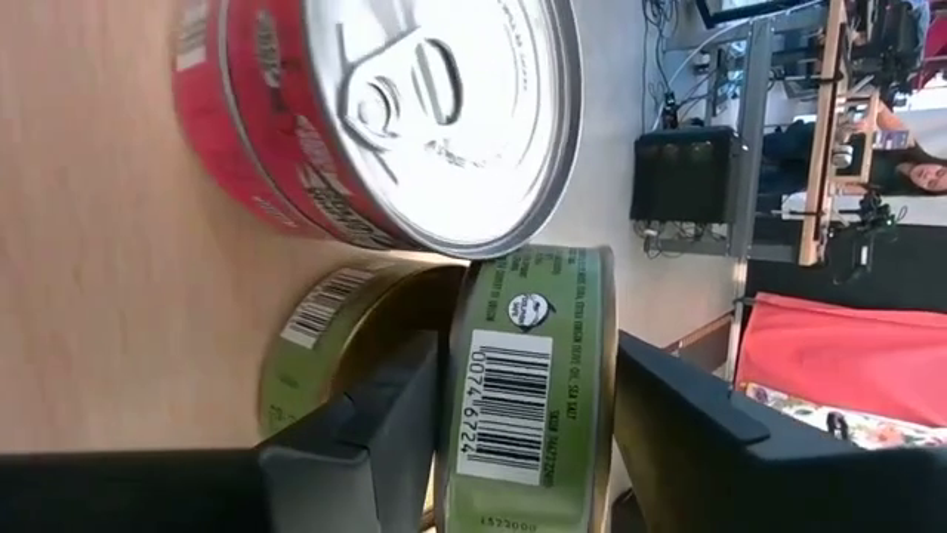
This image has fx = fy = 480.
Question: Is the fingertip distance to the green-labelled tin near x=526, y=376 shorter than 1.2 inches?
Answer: yes

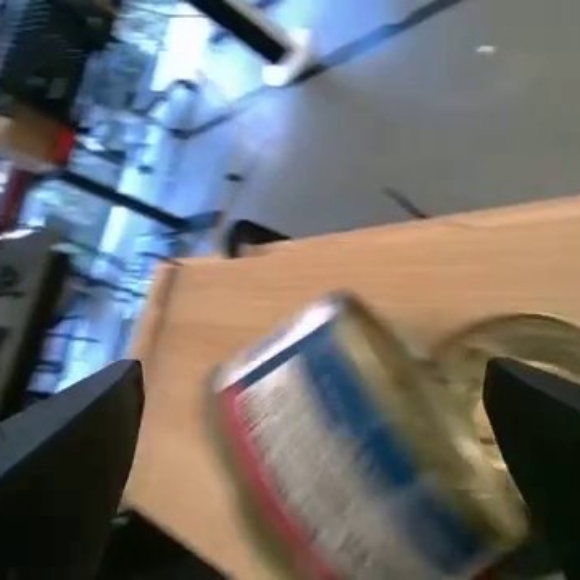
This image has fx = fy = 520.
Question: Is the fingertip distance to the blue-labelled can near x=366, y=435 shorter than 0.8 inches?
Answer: no

